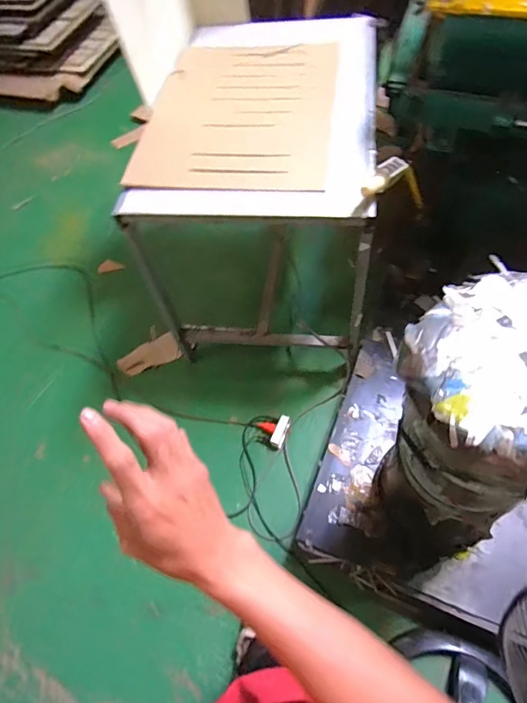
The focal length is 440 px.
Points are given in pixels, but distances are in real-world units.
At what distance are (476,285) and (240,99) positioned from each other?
3.216ft

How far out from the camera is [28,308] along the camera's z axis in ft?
6.72

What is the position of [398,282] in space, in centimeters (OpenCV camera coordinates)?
(51.6, -26.2, 166.5)

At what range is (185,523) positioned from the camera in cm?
33.9

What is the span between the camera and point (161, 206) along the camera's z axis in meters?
1.10

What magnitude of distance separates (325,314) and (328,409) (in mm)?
436

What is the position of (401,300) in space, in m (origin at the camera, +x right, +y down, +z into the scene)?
(0.531, -0.195, 1.677)

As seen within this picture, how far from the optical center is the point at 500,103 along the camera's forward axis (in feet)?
4.12

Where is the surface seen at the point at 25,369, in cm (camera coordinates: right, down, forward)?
(-105.5, 8.1, 193.1)

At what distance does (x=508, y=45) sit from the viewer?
45.05 inches

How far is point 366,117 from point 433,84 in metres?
0.29

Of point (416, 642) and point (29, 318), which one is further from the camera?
point (29, 318)

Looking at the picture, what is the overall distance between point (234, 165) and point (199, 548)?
3.507 feet

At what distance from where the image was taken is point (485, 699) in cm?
110.2

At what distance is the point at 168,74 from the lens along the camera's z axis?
4.700 feet

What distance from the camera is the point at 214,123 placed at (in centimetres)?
124.5

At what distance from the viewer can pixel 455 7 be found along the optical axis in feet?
2.95

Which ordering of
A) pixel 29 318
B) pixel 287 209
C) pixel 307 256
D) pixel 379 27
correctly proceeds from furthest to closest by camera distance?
pixel 29 318 → pixel 307 256 → pixel 379 27 → pixel 287 209

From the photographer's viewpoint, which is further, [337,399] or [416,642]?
[337,399]

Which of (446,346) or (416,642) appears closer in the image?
(446,346)

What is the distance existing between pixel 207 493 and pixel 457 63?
138.7 cm

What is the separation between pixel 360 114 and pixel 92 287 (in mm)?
1460

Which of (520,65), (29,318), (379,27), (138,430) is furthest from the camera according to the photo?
(29,318)
